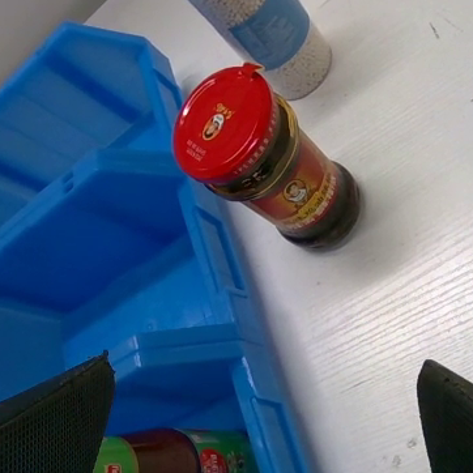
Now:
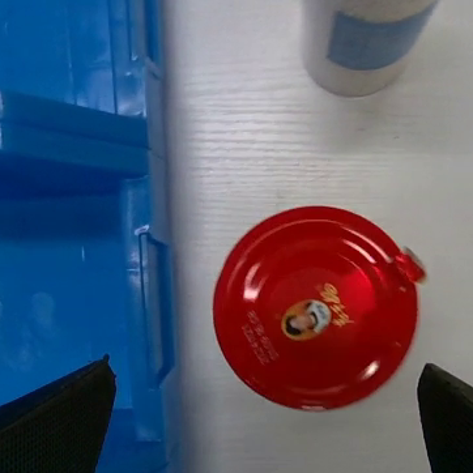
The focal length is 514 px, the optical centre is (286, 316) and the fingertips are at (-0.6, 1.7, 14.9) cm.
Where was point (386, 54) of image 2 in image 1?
[284, 40]
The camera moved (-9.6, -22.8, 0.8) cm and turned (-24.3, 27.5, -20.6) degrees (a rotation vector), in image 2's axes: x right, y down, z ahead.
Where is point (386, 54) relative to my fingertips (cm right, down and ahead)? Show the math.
In image 1: (284, 40)
Lens distortion: small
Without the rotation = (284, 40) rotated by (24.3, -27.5, 20.6) degrees = (173, -431)
Parallax in y = -431 - 54 = -485 px
Pixels from centre = -431 - 316 = -747 px
Depth = (focal length * move down - pixels from centre * move ahead) / parallax = (514 * (-22.8) - (-747) * 0.8) / (-485) = (-11719.2 - (-597.6)) / (-485) = -11121.6 / (-485) = 22.9 cm
Right of the camera = (x - centre x) * depth / focal length = (386 - 286) * 22.9 / 514 = 4.5 cm
Down from the camera = (y - centre y) * depth / focal length = (54 - 316) * 22.9 / 514 = -11.7 cm
From the fingertips = (right, down, depth) - fingertips = (4.5, -11.7, 22.9) - (-0.6, 1.7, 14.9) = (5.1, -13.4, 8.0) cm
Between the fingers? no
